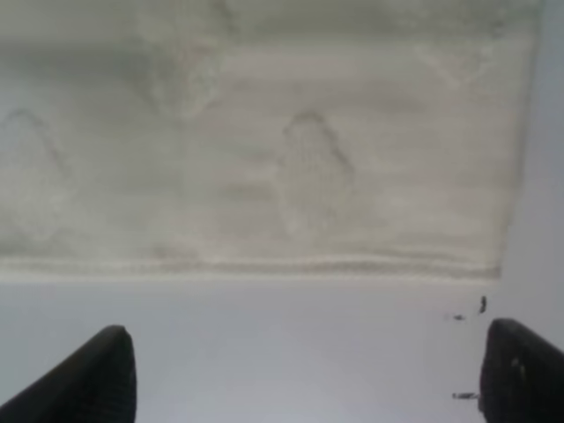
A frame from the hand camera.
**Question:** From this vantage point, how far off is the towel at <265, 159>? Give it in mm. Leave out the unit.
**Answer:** 179

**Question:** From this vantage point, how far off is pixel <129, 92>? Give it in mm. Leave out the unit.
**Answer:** 171

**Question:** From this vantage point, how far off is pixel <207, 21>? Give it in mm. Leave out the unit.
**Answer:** 169

